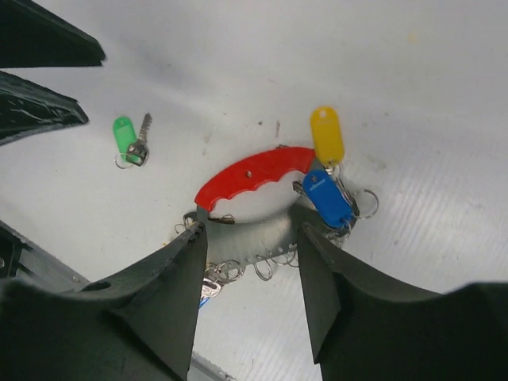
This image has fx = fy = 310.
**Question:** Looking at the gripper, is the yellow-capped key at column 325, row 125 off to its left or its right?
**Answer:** right

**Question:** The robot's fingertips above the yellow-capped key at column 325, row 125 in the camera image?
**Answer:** no

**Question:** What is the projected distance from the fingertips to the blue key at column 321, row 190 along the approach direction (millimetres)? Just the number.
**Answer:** 74

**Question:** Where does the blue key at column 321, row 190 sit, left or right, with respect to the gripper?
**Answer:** right

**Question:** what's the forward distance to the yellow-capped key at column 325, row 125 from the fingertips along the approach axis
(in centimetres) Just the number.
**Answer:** 11.9

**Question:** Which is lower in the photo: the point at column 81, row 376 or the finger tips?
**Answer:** the point at column 81, row 376

